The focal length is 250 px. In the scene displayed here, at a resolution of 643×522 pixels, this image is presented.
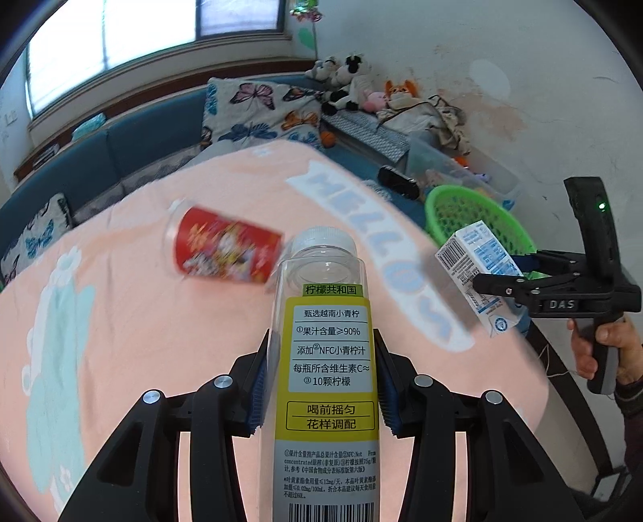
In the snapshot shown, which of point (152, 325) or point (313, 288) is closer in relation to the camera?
point (313, 288)

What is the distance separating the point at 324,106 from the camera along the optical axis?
1082 mm

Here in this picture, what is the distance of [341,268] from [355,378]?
55 mm

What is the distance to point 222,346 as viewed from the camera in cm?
22.3

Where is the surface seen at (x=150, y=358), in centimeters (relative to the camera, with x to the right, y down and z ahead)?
(-17.7, 8.9, 20.3)

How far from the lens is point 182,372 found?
0.201 metres

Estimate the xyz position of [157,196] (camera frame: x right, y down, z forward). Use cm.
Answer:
(-29.5, -14.0, 36.0)

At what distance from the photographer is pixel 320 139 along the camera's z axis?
109.4 centimetres

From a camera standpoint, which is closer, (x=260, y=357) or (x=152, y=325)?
(x=260, y=357)

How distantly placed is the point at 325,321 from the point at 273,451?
52 mm

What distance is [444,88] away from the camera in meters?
0.750

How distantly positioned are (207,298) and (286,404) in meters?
0.212

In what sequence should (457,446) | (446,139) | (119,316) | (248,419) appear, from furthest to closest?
(446,139), (119,316), (457,446), (248,419)

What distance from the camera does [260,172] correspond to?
0.412 m

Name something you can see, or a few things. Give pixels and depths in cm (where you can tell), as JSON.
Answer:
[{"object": "red-labelled container", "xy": [225, 247], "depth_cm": 22.0}, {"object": "clear empty bottle", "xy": [330, 361]}, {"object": "carton", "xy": [472, 271], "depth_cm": 19.5}, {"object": "blue sofa", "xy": [121, 157]}, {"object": "pink cloth", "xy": [121, 321], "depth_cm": 21.9}, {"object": "basket", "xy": [474, 217]}]

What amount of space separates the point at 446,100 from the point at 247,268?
3.670 ft

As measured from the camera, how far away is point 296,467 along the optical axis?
6.1cm

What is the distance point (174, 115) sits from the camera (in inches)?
30.68
